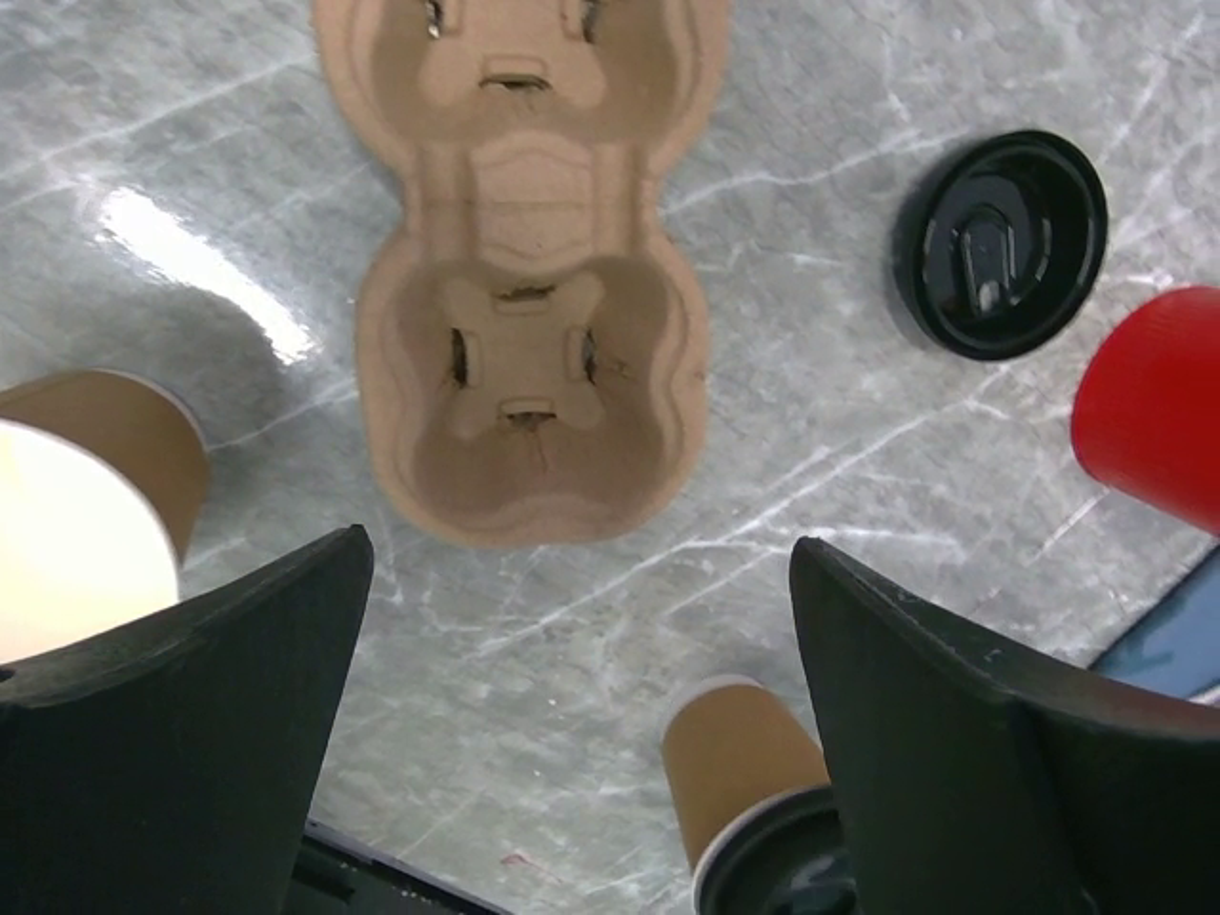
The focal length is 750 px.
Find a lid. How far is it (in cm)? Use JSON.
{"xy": [1001, 233], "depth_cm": 31.2}
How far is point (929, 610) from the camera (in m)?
0.104
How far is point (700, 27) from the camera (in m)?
0.194
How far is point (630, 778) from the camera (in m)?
0.389
